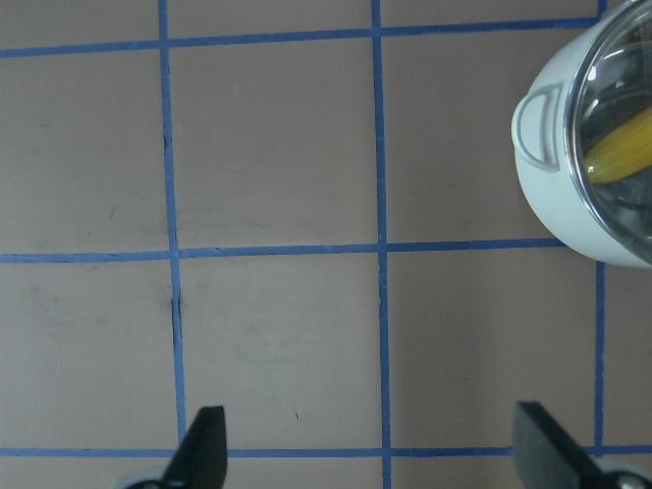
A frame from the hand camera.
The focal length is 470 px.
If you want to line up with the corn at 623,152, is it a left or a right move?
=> Right.
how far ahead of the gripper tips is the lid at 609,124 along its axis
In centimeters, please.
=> 32.5cm.
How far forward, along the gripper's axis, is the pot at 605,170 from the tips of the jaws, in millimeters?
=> 283mm.
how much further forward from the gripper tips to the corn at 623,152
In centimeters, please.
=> 28.3cm.
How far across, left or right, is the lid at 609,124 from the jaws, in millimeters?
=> 268mm to the right.
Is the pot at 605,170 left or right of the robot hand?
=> Right.
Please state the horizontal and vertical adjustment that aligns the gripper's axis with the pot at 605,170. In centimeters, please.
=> 24.2cm to the right and 9.8cm up.
